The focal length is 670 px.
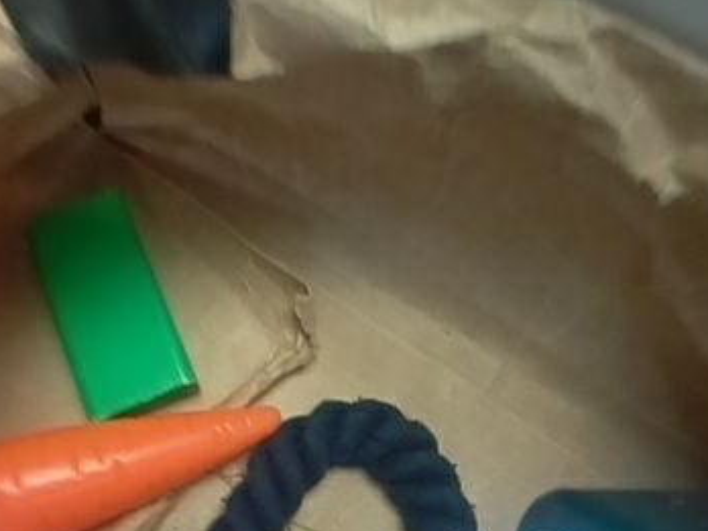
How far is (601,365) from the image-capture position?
198mm

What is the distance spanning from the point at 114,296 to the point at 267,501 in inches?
2.63

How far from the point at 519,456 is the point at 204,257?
0.343ft

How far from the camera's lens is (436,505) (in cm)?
17.4

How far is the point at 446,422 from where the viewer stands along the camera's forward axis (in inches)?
7.54

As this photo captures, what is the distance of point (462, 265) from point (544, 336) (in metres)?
0.031

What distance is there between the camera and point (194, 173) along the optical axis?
7.80 inches

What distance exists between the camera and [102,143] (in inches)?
7.74

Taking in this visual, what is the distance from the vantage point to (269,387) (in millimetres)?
183

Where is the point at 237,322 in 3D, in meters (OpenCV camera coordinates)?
(-0.032, 0.016, 0.187)

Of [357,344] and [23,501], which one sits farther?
[357,344]

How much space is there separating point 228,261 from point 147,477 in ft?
0.218

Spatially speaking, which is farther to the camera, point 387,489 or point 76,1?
point 387,489

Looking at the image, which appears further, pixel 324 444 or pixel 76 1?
pixel 324 444

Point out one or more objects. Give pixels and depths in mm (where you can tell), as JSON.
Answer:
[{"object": "orange carrot", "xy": [76, 475], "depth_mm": 147}, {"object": "paper bag", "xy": [574, 92]}, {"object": "green block", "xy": [110, 306], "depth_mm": 171}]

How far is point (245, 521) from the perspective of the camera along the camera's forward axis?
0.532 ft

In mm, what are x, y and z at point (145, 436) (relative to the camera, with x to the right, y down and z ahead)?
(-50, 42, 157)

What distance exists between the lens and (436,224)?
194 mm
